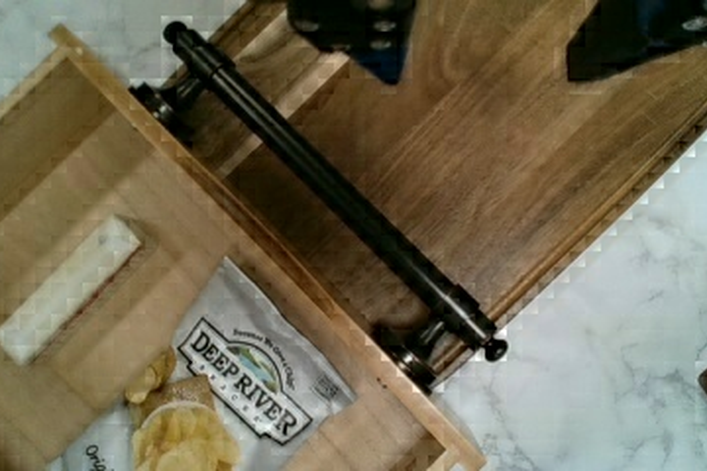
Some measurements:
| depth to the dark tray at column 531, row 167 (inches) | 17.5 |
| the small white bar at column 65, row 289 width (inches) | 1.1 |
| the black bar handle at column 334, row 201 camera distance (inches) | 15.0 |
| 3D dist the black bar handle at column 334, row 201 to the small white bar at column 65, row 289 (inches) | 7.4 |
